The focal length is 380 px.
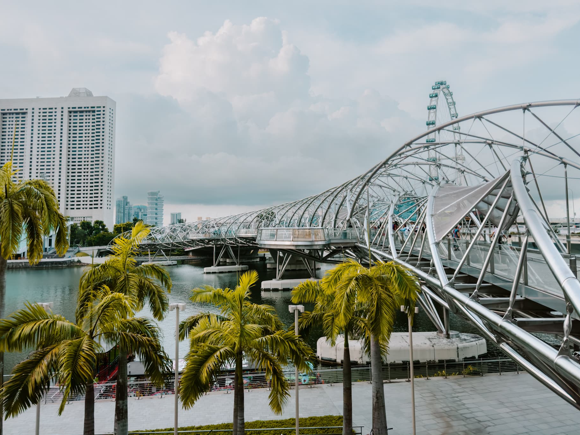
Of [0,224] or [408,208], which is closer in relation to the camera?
[0,224]

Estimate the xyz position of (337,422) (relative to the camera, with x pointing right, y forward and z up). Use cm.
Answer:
(200, 1559, -850)

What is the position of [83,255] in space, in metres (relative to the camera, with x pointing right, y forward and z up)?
(-37.53, 68.77, -6.98)

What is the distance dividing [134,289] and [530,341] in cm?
1130

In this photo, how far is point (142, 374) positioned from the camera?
2320 cm

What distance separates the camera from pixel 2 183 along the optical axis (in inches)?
458

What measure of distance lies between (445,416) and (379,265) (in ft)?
27.0

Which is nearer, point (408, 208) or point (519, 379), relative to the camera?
point (519, 379)

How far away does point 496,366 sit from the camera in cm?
2246

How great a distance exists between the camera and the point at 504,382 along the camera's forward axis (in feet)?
67.2

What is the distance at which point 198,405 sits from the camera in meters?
18.1

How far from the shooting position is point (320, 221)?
74.1 meters

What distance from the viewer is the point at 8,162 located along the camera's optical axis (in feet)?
39.5

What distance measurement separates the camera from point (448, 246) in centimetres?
1826

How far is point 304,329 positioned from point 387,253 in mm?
18872

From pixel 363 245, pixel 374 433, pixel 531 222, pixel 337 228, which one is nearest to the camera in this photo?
pixel 531 222

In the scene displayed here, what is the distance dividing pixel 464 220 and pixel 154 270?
35747 millimetres

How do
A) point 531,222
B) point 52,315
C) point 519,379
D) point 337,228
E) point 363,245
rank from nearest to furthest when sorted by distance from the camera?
point 531,222 → point 52,315 → point 519,379 → point 363,245 → point 337,228

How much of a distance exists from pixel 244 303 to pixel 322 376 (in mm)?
12204

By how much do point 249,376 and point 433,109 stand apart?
65.1m

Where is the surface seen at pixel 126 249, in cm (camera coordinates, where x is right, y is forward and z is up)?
(-544, 1257, -106)

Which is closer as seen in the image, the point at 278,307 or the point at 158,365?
the point at 158,365

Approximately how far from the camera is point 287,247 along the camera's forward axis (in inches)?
1956
